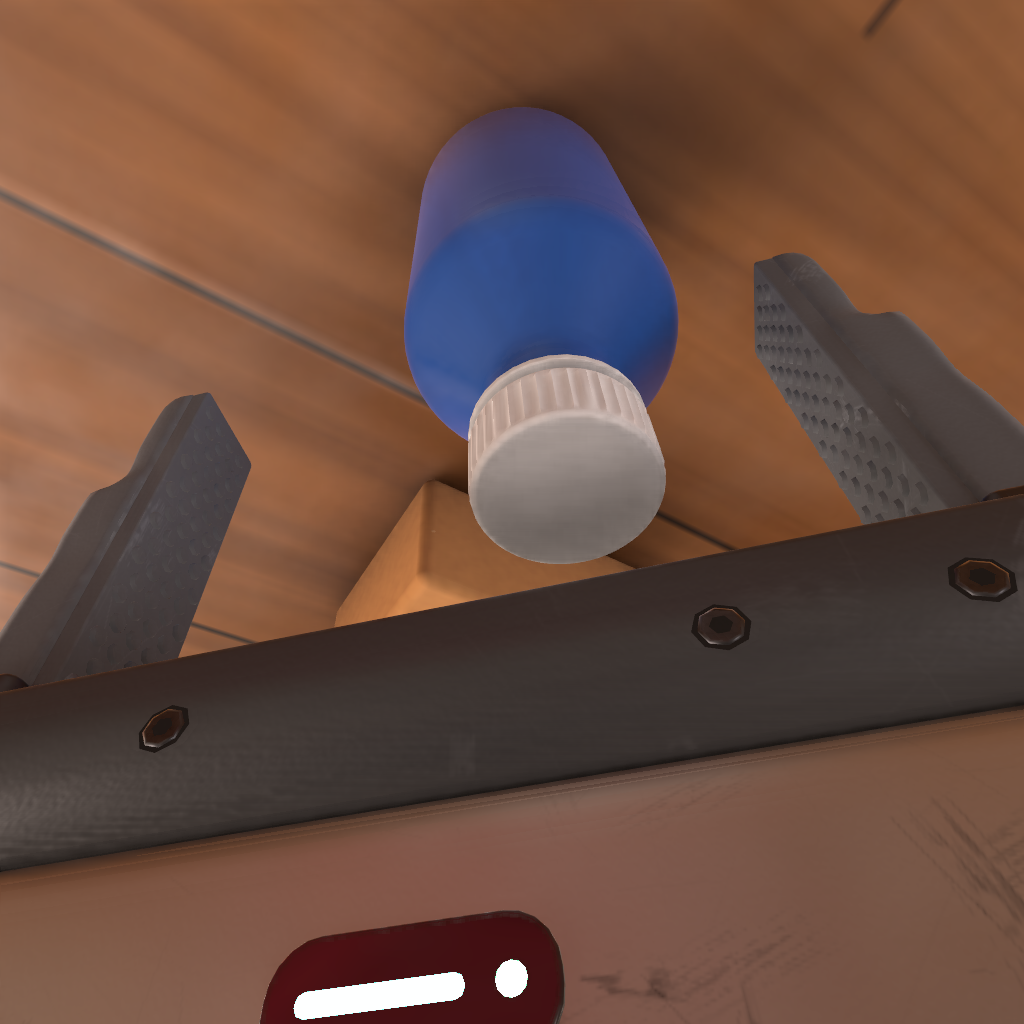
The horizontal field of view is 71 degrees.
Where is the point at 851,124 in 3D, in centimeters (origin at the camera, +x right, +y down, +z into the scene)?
(8.6, -9.8, 18.3)

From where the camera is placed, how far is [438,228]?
0.432 ft

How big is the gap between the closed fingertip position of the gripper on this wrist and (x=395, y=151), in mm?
73

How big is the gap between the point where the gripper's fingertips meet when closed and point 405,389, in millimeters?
81

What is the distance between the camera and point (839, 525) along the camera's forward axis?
273 mm

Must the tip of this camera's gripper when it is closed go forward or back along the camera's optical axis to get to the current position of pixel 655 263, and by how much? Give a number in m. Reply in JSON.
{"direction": "back", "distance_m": 0.025}

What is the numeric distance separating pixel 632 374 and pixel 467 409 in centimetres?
2.9

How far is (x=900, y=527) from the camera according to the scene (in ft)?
0.209

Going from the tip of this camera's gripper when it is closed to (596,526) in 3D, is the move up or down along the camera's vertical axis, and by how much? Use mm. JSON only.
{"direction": "down", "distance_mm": 31}

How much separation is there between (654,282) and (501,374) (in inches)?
1.31

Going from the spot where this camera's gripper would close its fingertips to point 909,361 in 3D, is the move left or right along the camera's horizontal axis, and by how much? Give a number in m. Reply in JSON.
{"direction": "right", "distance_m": 0.062}

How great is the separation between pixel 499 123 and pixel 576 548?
10.9cm

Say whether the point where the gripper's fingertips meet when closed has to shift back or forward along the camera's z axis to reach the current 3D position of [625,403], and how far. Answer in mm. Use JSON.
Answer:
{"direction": "back", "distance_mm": 51}

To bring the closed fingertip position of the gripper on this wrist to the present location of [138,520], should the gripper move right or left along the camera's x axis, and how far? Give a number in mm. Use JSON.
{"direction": "left", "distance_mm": 55}

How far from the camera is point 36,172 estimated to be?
18.1 centimetres

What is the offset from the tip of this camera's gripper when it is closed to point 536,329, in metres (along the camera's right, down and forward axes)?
(0.010, 0.000, -0.035)

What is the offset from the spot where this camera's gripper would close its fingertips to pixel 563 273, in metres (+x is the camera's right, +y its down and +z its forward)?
(0.014, -0.009, -0.034)

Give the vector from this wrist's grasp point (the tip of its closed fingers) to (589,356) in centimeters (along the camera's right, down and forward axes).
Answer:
(1.8, 0.5, -3.8)

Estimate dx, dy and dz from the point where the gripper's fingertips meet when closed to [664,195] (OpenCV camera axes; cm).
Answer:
(4.7, -5.5, 4.2)

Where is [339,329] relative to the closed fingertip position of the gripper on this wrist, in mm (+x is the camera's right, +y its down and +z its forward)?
(-44, -24, 62)
